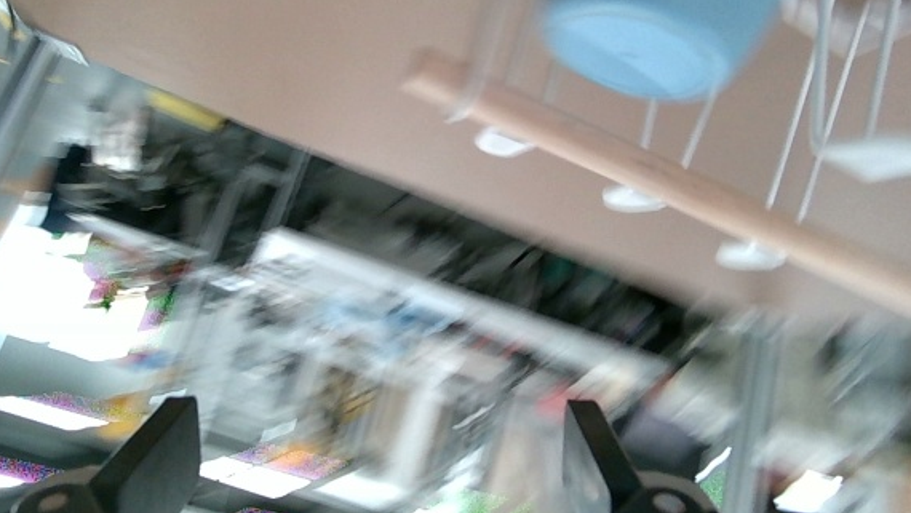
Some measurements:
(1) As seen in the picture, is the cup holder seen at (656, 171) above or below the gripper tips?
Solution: above
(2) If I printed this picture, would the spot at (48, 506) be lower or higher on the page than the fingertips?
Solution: lower
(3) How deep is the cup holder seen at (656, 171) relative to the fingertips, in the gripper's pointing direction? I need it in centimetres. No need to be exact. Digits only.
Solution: 4
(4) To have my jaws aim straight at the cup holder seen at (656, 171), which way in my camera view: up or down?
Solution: up
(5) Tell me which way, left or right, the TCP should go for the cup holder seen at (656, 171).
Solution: right
